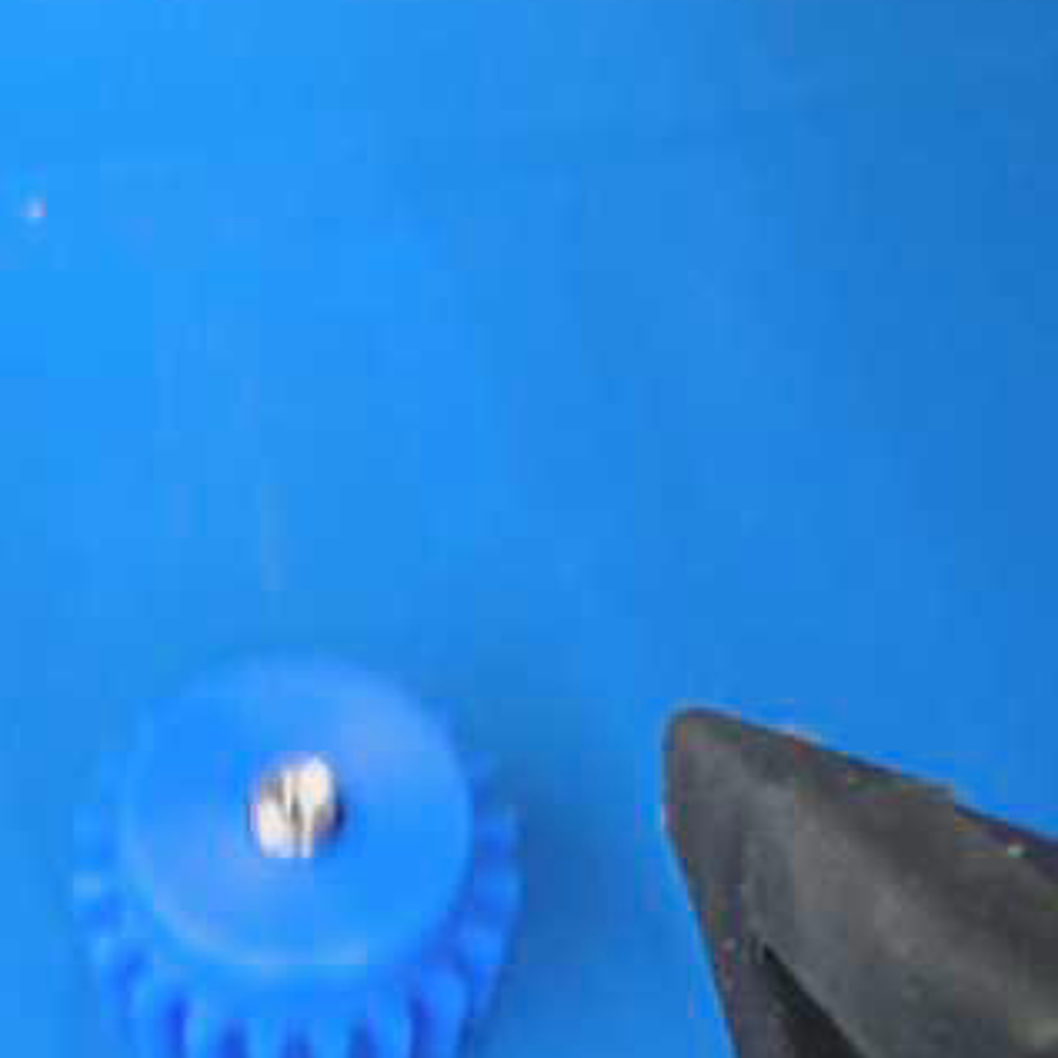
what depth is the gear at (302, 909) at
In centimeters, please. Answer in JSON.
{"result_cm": 28.8}

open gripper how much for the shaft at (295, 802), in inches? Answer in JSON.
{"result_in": 0.5}

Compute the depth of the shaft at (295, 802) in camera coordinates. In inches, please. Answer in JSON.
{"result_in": 11.5}

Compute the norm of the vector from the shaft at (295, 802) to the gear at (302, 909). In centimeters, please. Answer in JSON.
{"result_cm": 1.5}

